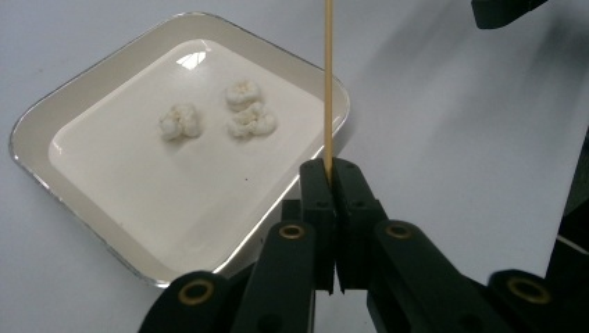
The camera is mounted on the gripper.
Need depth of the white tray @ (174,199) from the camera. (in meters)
~0.164m

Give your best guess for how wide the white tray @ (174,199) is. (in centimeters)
~15.1cm

